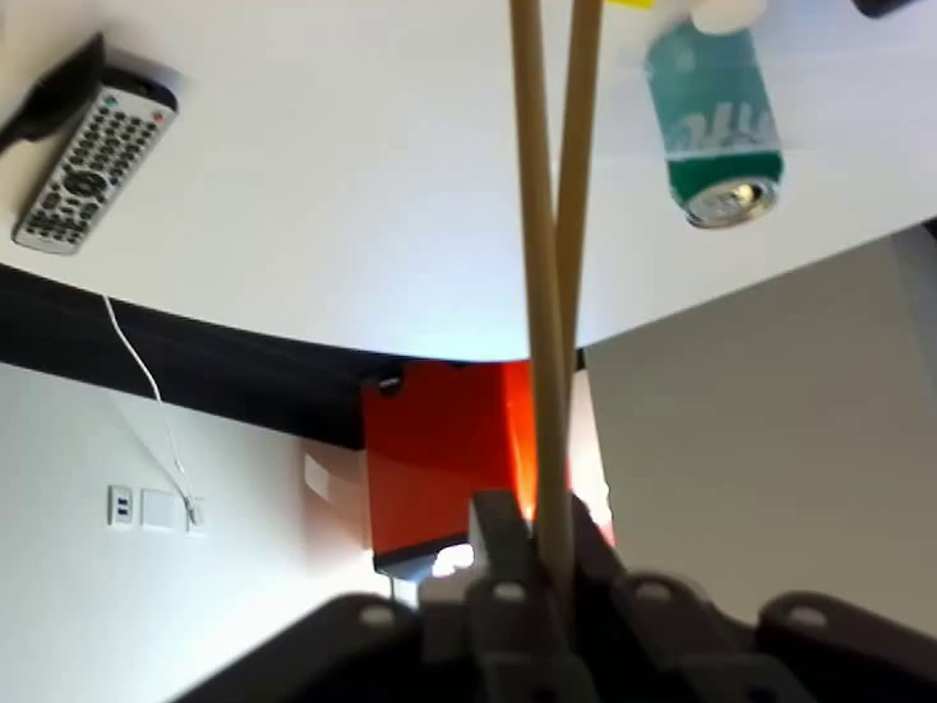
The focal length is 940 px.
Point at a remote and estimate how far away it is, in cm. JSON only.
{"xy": [128, 116], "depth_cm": 58.7}
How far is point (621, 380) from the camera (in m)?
2.12
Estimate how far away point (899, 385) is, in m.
1.78
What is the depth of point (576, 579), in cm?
14.0
